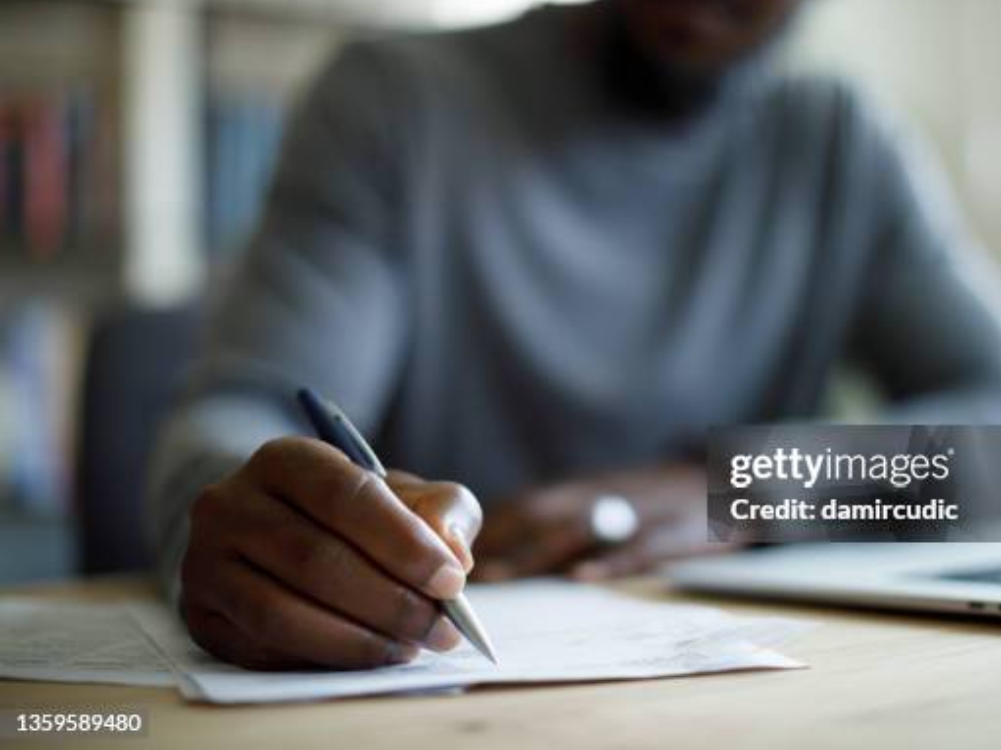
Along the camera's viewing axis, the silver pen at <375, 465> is 74.4 centimetres out.
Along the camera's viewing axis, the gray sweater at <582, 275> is 140.0 centimetres out.
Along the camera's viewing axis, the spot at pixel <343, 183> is 128.2 centimetres out.
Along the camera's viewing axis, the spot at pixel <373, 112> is 133.1 centimetres out.
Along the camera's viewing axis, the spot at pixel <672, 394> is 141.4 centimetres out.
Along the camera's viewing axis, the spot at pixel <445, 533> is 71.4 centimetres out.
